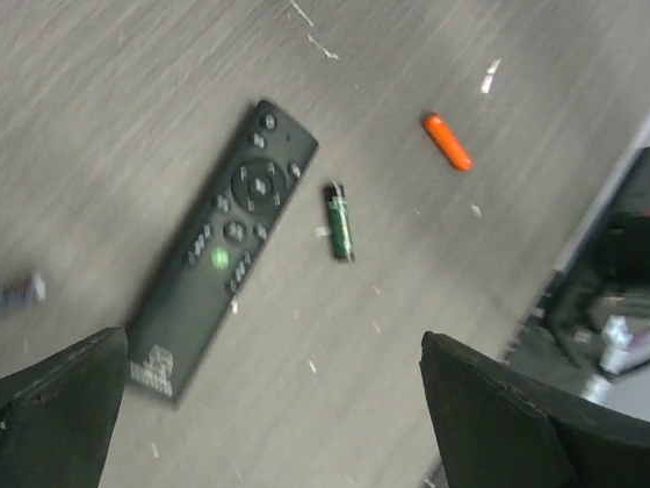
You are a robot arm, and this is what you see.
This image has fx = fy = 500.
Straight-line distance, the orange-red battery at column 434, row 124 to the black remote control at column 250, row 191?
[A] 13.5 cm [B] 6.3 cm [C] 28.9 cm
A
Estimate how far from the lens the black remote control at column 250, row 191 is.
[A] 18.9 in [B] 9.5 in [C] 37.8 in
B
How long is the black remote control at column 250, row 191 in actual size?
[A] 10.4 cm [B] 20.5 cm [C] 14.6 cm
C
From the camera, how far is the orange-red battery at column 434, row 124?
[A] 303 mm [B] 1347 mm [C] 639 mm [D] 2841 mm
A
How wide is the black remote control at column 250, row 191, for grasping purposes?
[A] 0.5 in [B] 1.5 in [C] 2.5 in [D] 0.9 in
B
